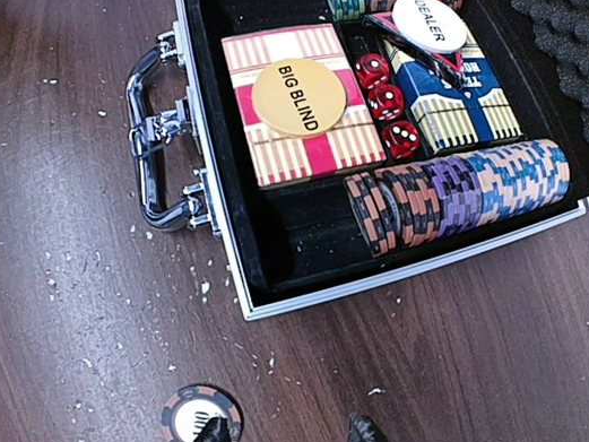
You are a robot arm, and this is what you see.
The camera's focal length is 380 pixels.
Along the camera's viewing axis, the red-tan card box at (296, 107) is 18.2 centimeters out.
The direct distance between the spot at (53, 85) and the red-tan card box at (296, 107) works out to 16.3 centimeters.
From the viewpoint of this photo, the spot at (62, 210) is 18.7 centimeters away.
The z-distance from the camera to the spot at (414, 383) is 18.4 centimeters.
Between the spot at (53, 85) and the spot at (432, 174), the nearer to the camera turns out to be the spot at (432, 174).
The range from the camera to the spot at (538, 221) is 18.1 centimeters.
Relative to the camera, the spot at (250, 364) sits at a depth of 17.9 centimeters.
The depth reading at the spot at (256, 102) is 18.3 centimeters.
